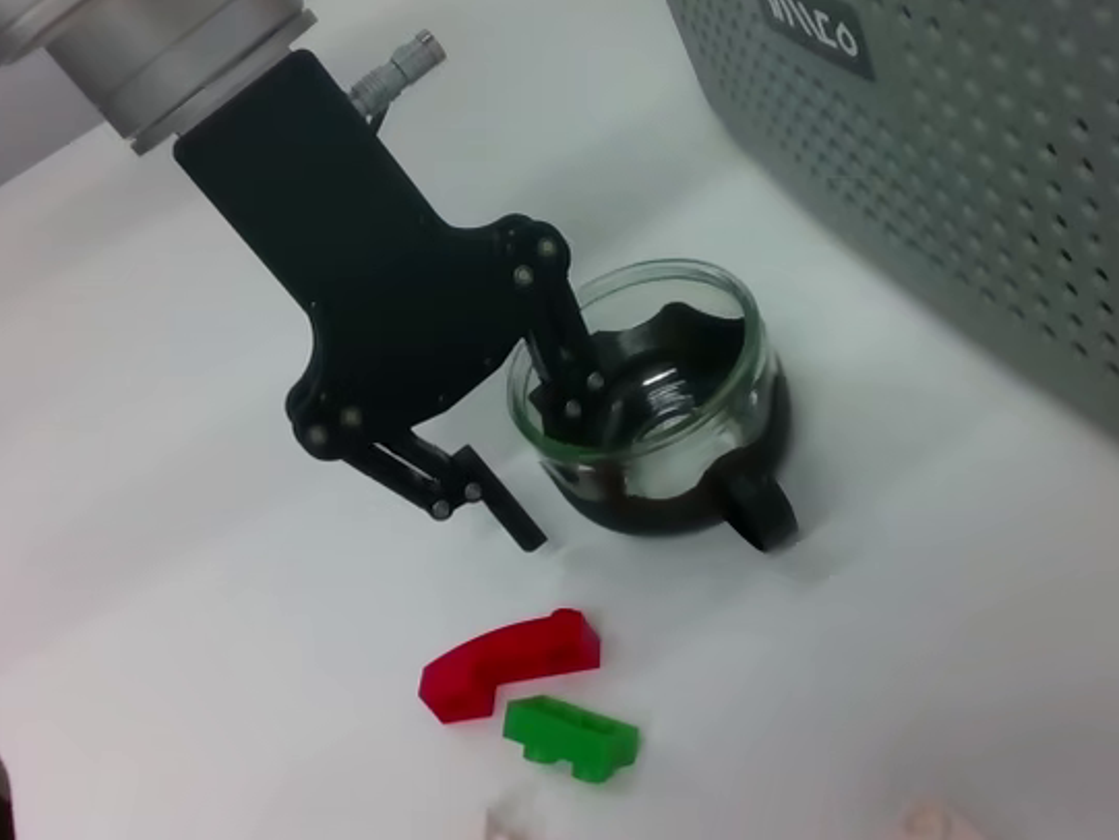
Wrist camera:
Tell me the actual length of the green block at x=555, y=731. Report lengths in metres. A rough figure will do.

0.03 metres.

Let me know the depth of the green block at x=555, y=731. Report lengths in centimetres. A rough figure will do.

32 centimetres.

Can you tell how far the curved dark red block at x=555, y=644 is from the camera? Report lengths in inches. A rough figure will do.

13 inches.

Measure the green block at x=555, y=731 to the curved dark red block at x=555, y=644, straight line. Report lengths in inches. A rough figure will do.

1 inch.

